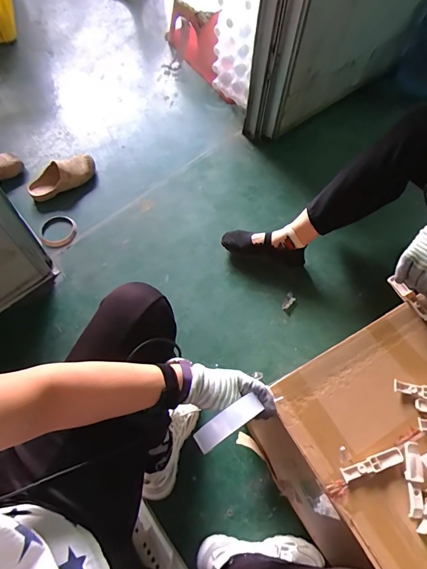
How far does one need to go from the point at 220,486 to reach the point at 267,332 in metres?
0.401

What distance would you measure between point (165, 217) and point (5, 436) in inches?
35.82

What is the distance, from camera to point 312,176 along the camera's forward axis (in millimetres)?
1223

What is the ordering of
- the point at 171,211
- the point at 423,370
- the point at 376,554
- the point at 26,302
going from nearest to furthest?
the point at 376,554
the point at 423,370
the point at 26,302
the point at 171,211

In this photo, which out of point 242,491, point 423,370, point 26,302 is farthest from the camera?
point 26,302

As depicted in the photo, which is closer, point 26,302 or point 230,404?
point 230,404

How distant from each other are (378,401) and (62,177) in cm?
118.1

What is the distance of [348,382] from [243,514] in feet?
1.434

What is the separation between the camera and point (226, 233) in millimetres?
1115

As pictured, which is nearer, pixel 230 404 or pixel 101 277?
pixel 230 404

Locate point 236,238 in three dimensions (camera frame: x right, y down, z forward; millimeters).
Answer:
(72, -144, 1110)

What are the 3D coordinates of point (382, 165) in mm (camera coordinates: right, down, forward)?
(400, -283, 852)

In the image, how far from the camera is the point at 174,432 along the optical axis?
796mm

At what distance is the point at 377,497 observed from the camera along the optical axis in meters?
0.535

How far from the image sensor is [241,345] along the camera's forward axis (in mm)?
978

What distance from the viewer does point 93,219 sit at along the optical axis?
4.050 ft

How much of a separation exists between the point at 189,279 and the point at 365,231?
0.556m

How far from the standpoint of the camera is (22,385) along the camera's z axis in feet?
1.269

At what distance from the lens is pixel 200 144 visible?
1.343 m

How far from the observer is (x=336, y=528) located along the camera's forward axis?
69.1 centimetres

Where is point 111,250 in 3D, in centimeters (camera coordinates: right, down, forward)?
(-31.7, -10.7, 111.5)

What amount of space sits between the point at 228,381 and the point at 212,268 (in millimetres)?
579

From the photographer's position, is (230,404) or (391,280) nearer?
(230,404)
